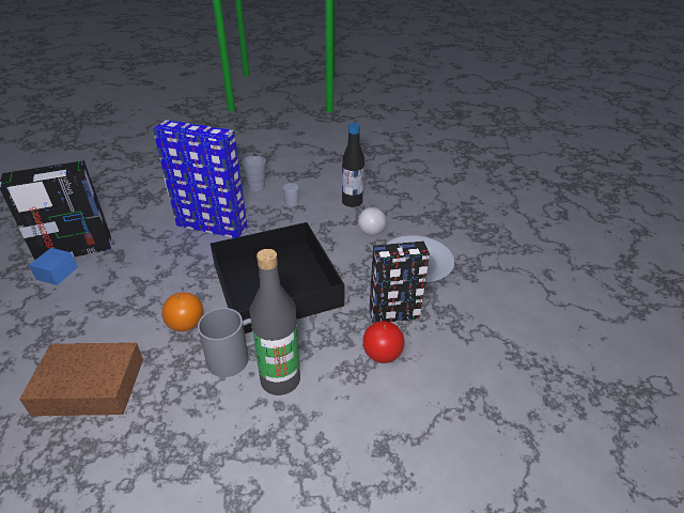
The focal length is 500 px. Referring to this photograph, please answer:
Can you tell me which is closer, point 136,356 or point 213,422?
point 213,422

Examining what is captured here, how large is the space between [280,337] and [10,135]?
4.937ft

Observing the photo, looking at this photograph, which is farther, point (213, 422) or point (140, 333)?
point (140, 333)

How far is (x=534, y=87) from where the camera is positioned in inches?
84.29

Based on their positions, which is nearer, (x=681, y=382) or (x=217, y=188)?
(x=681, y=382)

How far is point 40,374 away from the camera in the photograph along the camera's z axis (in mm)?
878

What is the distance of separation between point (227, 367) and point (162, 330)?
0.20 meters

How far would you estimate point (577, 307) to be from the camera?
3.597ft

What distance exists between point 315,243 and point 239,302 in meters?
0.23

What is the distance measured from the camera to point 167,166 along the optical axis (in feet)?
3.94

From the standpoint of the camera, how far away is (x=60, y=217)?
3.744ft

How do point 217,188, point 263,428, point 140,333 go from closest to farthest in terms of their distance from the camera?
point 263,428 < point 140,333 < point 217,188

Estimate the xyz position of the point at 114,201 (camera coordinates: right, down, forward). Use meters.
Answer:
(-0.646, -0.157, 1.409)

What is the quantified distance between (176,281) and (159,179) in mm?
495

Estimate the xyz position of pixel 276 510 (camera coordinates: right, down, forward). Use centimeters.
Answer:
(-10.0, 38.5, 75.1)

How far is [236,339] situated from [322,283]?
299 millimetres

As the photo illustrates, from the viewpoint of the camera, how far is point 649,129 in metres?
1.82

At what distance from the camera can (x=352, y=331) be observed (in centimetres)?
103.3

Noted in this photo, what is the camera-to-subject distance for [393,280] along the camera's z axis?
979 mm

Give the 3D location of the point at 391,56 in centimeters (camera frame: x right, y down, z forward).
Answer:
(24.6, -99.1, 245.1)

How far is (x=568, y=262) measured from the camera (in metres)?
1.22

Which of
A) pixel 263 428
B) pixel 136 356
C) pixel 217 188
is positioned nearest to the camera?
pixel 263 428

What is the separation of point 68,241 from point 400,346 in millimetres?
828
